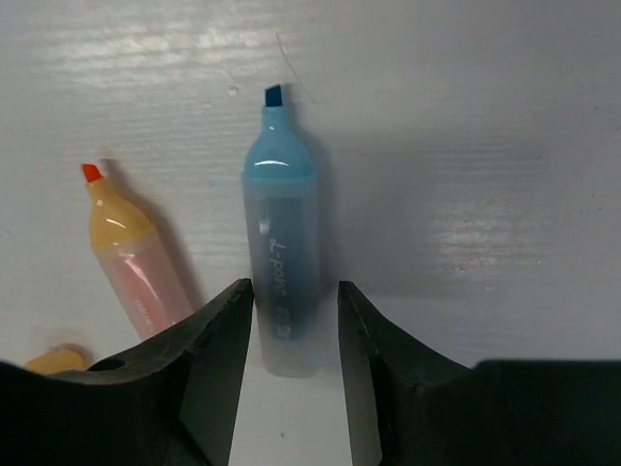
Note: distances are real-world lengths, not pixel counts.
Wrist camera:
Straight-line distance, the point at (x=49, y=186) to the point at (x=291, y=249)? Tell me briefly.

Around 90 millimeters, point to point.

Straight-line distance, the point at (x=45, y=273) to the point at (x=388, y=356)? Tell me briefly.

Around 144 millimeters, point to point.

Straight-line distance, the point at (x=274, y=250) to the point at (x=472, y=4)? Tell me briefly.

Around 90 millimeters, point to point.

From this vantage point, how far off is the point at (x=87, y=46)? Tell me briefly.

Roughly 126 millimeters.

